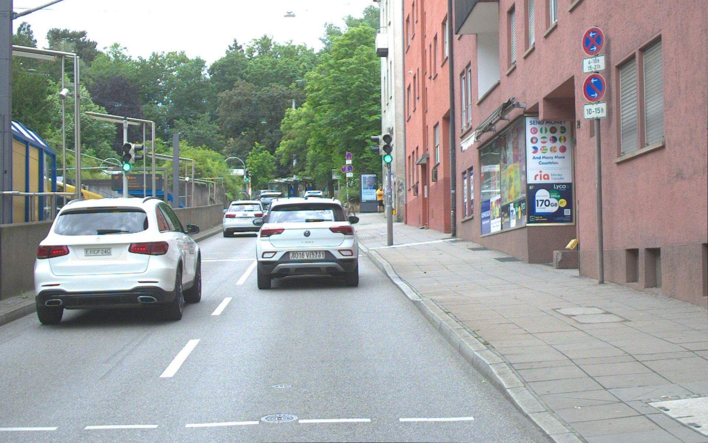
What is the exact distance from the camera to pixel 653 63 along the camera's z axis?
16496mm

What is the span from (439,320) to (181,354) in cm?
348

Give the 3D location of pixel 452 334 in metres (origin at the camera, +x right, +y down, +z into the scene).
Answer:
(1.10, 1.28, 13.84)

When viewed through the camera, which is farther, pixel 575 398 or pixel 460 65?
pixel 460 65

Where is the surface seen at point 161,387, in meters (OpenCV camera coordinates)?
(-1.64, 1.46, 10.91)

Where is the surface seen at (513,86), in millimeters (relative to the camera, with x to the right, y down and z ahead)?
(3568, -2868, 27916)

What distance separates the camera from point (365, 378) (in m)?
11.3

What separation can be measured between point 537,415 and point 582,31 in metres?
12.8

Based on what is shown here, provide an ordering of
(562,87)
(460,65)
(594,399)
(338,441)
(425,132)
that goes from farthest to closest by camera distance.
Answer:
(425,132)
(460,65)
(562,87)
(594,399)
(338,441)

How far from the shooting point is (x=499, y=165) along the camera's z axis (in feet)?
104

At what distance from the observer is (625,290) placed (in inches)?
694

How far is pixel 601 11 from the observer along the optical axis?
63.5 ft

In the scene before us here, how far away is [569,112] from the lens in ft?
75.8

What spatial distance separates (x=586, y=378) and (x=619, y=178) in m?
8.52

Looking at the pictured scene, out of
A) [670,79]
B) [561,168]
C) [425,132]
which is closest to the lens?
[670,79]

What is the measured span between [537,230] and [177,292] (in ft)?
36.0

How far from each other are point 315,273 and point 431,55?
27.5 meters

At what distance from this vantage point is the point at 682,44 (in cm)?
1512

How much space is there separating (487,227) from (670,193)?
665 inches

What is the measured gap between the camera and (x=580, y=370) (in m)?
10.5

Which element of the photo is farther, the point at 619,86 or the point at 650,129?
the point at 619,86

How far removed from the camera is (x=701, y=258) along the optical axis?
14.4 metres

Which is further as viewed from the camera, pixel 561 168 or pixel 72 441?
pixel 561 168
